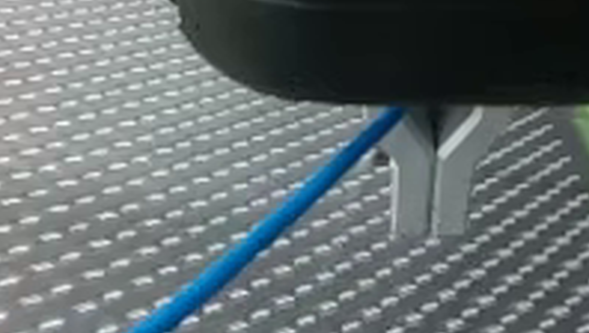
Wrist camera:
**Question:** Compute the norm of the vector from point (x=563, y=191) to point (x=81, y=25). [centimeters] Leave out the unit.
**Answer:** 31.0

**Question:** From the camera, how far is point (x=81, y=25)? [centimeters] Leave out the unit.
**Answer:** 56.5

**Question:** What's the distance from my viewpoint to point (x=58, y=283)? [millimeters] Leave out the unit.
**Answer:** 370

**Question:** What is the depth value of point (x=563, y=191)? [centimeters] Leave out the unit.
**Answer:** 53.3

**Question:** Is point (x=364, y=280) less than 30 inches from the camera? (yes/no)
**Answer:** Yes.

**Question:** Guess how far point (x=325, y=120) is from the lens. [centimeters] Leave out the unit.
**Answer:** 53.8

